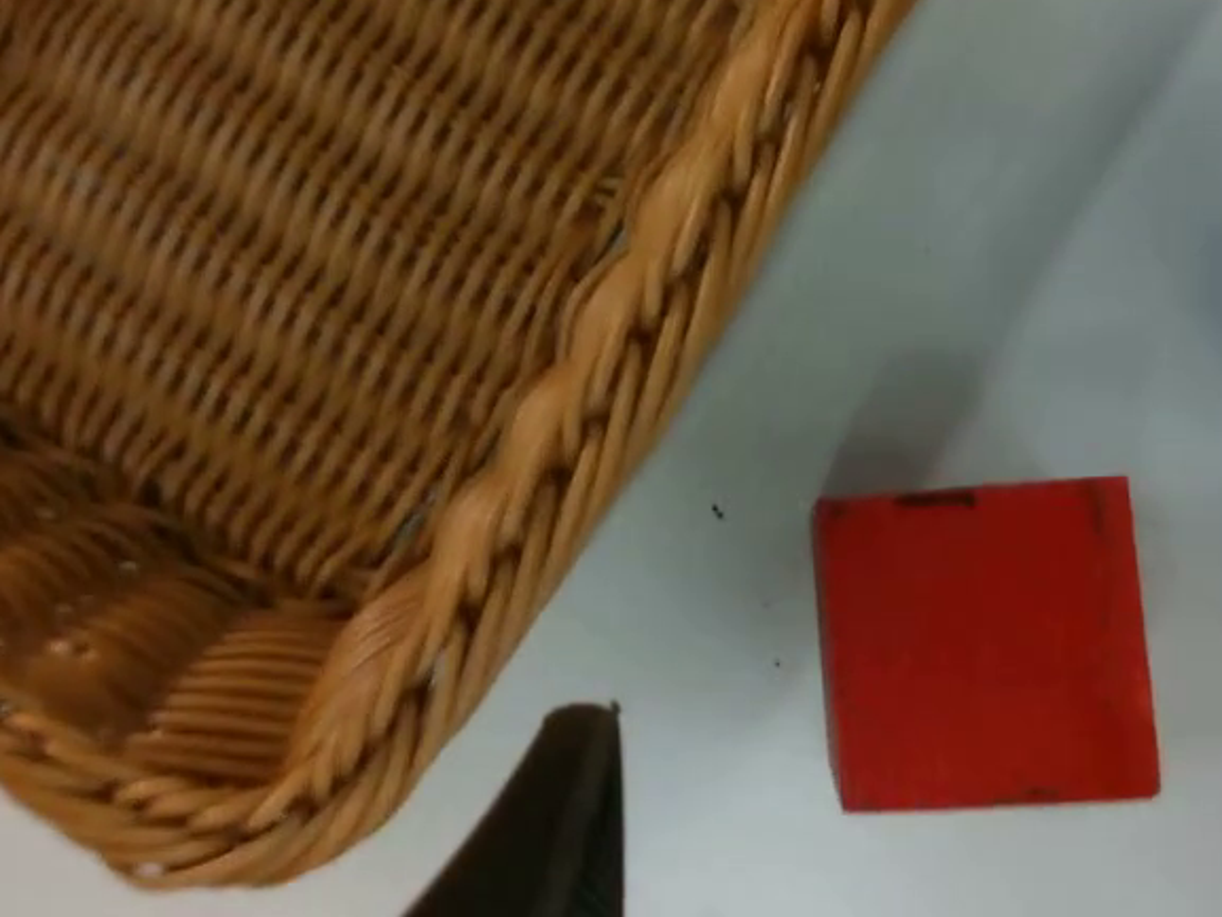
Prompt: gripper aperture needed for the red cube? (Unit: centimeters) Return JSON.
Response: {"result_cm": 4.9}

